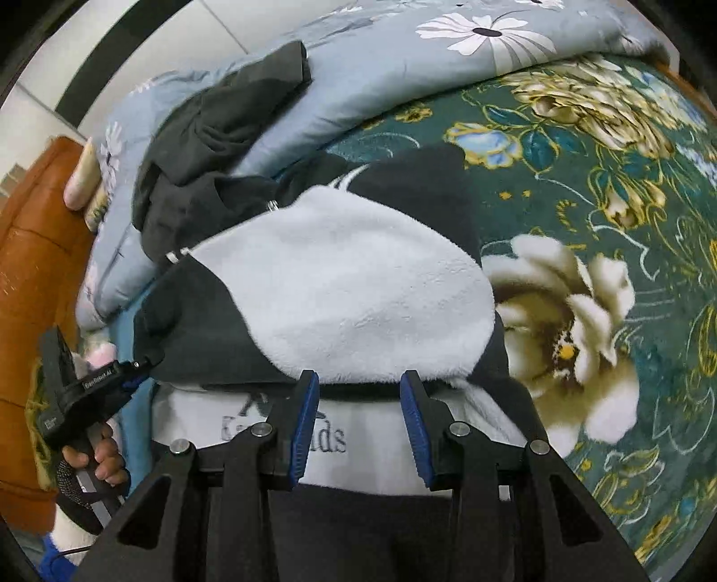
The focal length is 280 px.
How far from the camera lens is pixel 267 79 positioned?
0.839 ft

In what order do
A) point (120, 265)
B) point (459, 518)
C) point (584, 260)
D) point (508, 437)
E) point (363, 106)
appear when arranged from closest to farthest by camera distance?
1. point (459, 518)
2. point (508, 437)
3. point (584, 260)
4. point (363, 106)
5. point (120, 265)

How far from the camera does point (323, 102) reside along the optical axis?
26.6 cm

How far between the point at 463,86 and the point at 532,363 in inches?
13.13

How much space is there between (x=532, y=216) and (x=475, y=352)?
0.128 metres

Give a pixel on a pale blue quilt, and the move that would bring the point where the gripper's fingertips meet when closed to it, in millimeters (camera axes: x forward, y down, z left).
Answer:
(381, 85), offset (116, -301, -28)

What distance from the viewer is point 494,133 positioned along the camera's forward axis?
20.9 cm

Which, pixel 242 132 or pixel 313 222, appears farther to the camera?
pixel 242 132

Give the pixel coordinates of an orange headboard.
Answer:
(31, 268)

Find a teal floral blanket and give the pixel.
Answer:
(627,233)

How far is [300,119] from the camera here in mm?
276

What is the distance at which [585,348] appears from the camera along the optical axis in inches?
5.18

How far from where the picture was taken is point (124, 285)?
38.9 cm

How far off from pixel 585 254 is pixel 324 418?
0.738 ft

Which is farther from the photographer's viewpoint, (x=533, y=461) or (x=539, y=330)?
(x=539, y=330)

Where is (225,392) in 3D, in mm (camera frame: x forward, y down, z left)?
(225, 77, 120)

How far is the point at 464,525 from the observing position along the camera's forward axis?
0.141ft

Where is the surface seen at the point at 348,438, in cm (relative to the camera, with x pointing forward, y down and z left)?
(16.7, 8.6, 0.5)

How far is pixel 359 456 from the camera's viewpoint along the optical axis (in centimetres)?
15.8

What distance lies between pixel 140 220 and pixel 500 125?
525 millimetres
